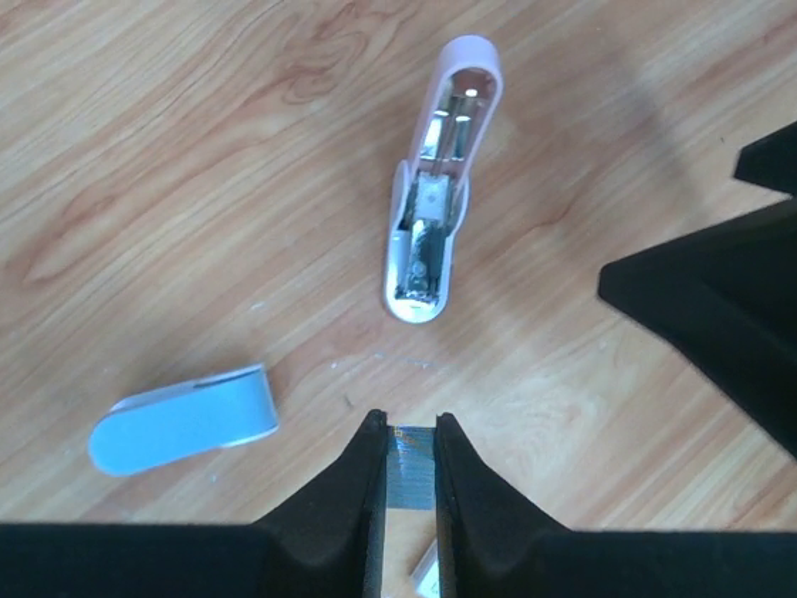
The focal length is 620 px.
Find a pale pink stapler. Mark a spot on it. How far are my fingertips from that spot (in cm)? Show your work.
Where the fingertips would meet: at (411, 423), depth ≈ 14.9 cm
Pale pink stapler: at (434, 186), depth ≈ 25.0 cm
Ahead = object depth - fingertip depth = 25.0 - 14.9 = 10.1 cm
Right of the fingertips ≈ 0.9 cm
Down from the fingertips ≈ -8.4 cm
Straight-line distance = √(ahead² + right² + down²) = √(10.1² + 0.9² + (-8.4)²) = 13.2 cm
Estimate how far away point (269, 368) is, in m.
0.259
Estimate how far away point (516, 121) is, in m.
0.280
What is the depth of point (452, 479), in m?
0.100
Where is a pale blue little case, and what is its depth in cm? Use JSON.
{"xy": [183, 421], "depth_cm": 21.6}
